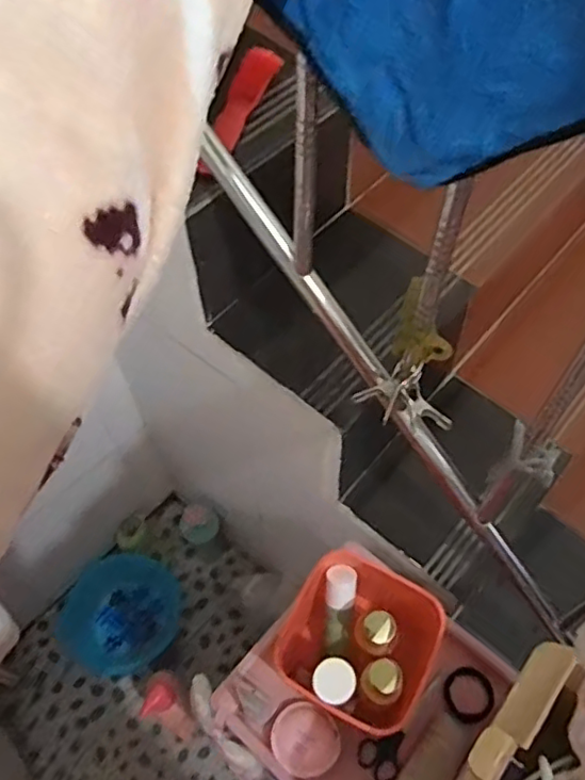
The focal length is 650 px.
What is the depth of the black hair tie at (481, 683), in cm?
78.1
